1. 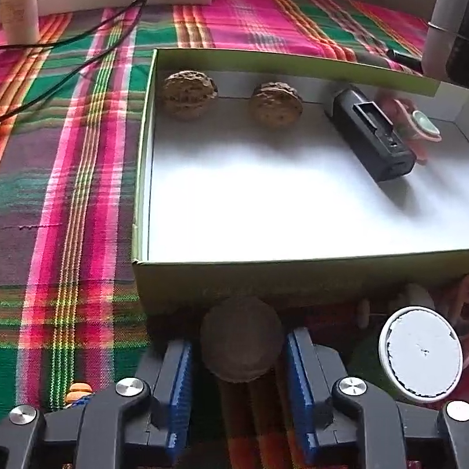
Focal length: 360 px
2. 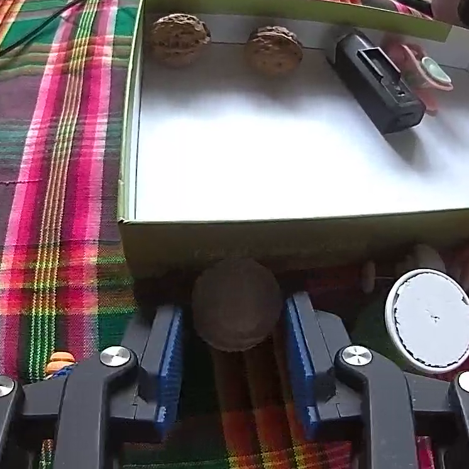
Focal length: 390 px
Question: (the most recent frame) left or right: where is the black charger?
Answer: right

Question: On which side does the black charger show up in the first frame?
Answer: right

